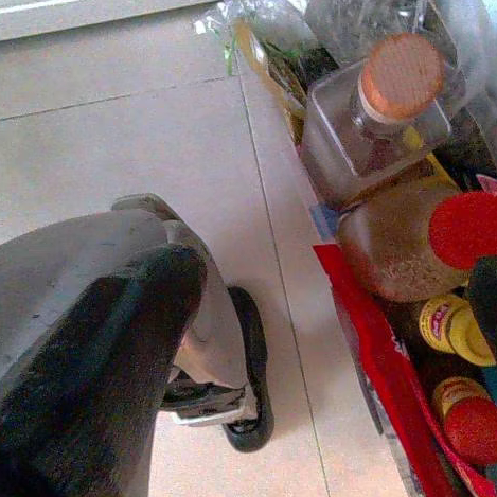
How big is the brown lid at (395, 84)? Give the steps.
Physical span ≈ 3.0 cm
Opposite edges: (376, 110), (427, 41)
Apparent span = √((427 − 376)² + (110 − 41)²) = 86 px
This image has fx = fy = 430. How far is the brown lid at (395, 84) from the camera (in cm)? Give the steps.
Depth = focal length × physical span ÷ apparent span = 430 × 3.0 ÷ 86 = 15.0 cm
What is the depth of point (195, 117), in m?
0.601
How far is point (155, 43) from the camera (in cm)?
60.3
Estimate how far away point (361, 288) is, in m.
0.230
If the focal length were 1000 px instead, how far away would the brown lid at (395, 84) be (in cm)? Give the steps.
Depth = focal length × physical span ÷ apparent span = 1000 × 3.0 ÷ 86 = 34.9 cm
